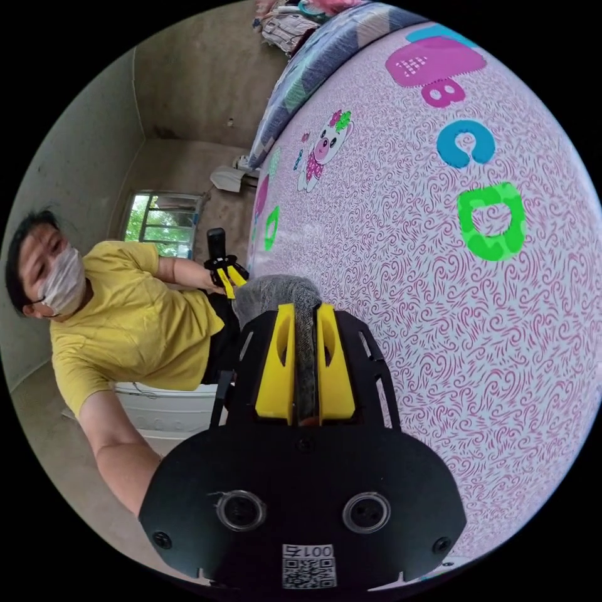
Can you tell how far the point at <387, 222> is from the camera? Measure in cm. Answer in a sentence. The depth of the point at <387, 222> is 11.5 cm.
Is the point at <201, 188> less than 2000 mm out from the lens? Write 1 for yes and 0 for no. 0
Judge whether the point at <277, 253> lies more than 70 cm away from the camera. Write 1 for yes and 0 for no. 0
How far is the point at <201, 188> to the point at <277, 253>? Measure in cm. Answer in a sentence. The real-world distance between the point at <201, 188> and the point at <277, 253> is approximately 350.4 cm.
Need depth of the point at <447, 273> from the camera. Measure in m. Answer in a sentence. Seen from the camera, the point at <447, 273> lies at a depth of 0.078 m.
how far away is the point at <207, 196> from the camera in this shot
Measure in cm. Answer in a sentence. The point at <207, 196> is at a depth of 255.1 cm.
